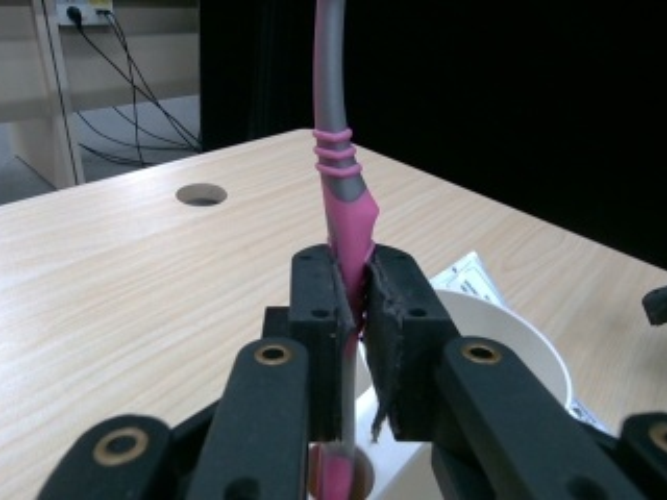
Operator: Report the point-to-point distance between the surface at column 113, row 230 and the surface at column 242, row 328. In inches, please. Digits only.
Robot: 6.3
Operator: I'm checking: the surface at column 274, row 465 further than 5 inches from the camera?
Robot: no
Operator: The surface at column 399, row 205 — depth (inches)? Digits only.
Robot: 18.9
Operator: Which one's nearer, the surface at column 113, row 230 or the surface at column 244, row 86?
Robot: surface at column 113, row 230
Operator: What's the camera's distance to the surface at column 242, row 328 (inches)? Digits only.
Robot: 11.7
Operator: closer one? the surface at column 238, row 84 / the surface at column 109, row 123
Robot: surface at column 238, row 84
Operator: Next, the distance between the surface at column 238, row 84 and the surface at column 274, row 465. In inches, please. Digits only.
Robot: 56.1
